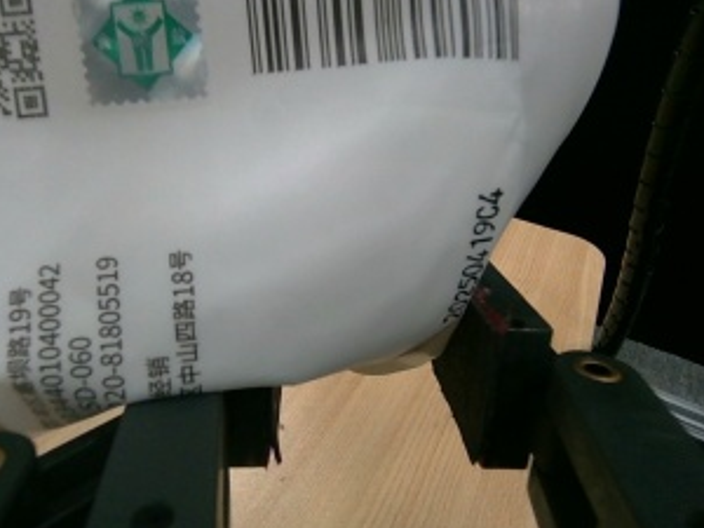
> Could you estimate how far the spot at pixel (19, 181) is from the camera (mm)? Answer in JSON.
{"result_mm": 57}
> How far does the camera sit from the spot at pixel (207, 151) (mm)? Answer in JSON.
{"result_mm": 59}
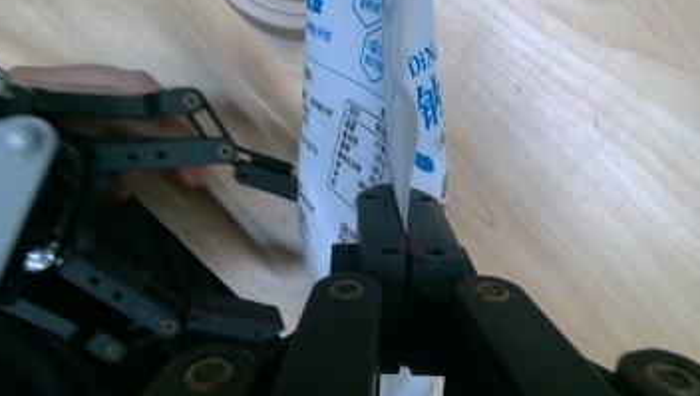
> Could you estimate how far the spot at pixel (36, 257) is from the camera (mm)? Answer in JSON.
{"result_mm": 149}
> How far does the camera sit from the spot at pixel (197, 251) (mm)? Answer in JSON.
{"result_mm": 251}
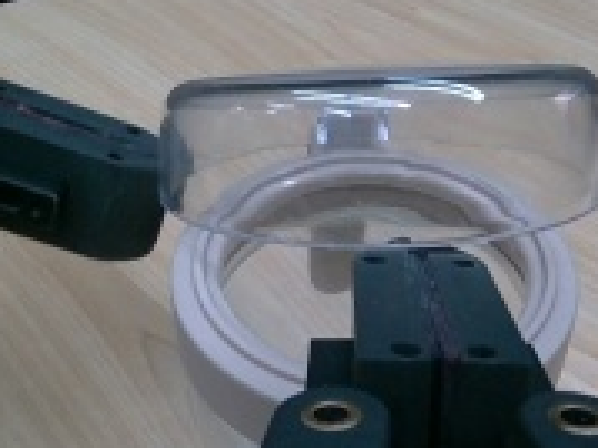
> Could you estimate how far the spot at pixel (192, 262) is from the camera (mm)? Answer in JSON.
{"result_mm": 142}
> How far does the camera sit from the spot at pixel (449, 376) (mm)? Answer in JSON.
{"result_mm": 78}
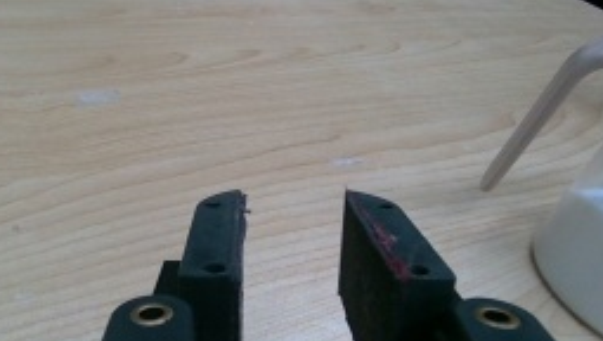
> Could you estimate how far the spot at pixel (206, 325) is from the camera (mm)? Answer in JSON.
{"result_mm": 75}
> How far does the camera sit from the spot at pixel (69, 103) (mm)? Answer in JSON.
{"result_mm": 237}
